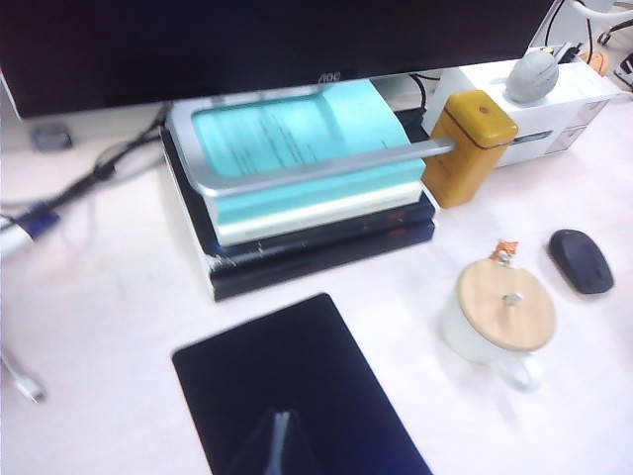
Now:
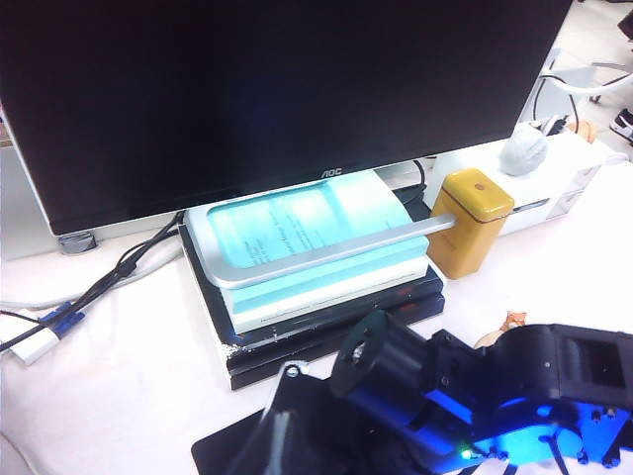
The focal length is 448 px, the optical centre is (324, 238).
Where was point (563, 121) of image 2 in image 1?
[576, 49]
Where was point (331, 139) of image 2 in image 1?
[333, 37]
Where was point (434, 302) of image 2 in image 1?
[424, 229]
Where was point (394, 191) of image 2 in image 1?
[393, 111]
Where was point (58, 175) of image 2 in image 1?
[25, 50]
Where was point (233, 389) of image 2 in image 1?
[217, 301]
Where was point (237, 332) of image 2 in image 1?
[221, 243]
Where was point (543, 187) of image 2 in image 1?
[548, 117]
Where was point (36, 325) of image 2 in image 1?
[6, 221]
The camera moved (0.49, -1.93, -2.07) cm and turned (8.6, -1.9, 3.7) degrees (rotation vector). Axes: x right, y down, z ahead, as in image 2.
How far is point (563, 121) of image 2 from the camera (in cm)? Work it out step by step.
In image 1: (576, 49)
Lens distortion: small
Without the rotation = (576, 49) rotated by (-8.6, 1.9, -3.7) degrees = (572, 106)
Disparity in y = 106 - 121 = -15 px
Pixels from centre = 106 - 238 = -132 px
Depth = (focal length * move down - pixels from centre * move ahead) / disparity = (448 * (-1.93) - (-132) * (-2.07)) / (-15) = (-864.64 - 273.24) / (-15) = -1137.88 / (-15) = 75.9 cm
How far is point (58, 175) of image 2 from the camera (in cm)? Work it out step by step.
In image 1: (25, 50)
Lens distortion: small
Without the rotation = (25, 50) rotated by (-8.6, 1.9, -3.7) degrees = (50, 145)
Disparity in y = 145 - 175 = -30 px
Pixels from centre = 145 - 238 = -93 px
Depth = (focal length * move down - pixels from centre * move ahead) / disparity = (448 * (-1.93) - (-93) * (-2.07)) / (-30) = (-864.64 - 192.51) / (-30) = -1057.15 / (-30) = 35.2 cm
